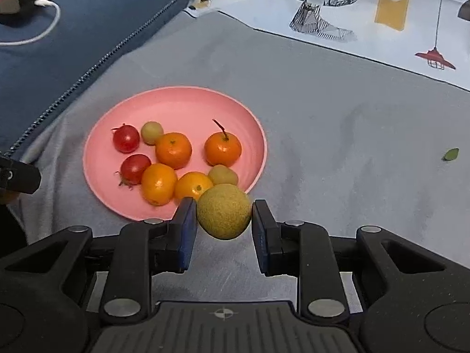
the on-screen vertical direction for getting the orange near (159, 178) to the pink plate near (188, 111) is up
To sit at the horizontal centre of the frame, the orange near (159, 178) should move right.
